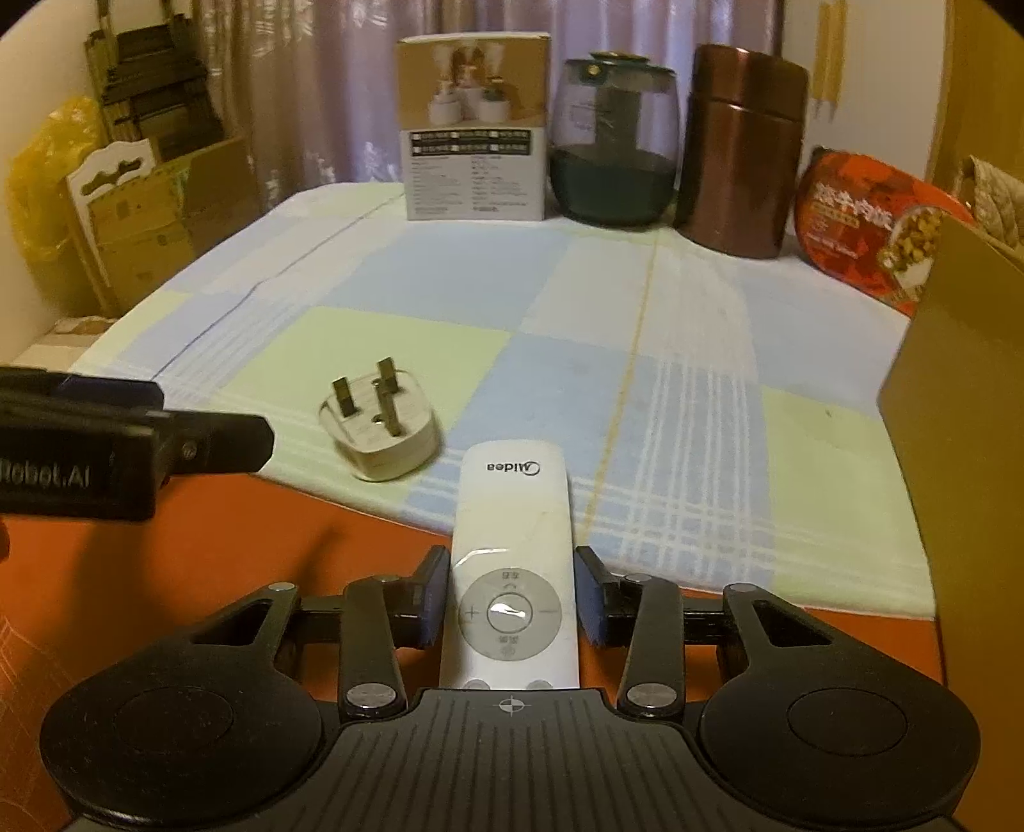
Operator: Suppose the remote and the white plug were shifted, keeping their distances from the camera, so it looked straight through both. Which would be at the back, the remote or the white plug?
Robot: The white plug
Operator: Would the remote need a longer hook than the white plug to pull it in to the camera?
Robot: No
Operator: Suppose the photo is turned upside down. Does the remote end up nearer the top than the white plug?
Robot: Yes
Operator: If the photo were read like a map with north at the top, which of the white plug or the remote would be further north?
Robot: The white plug
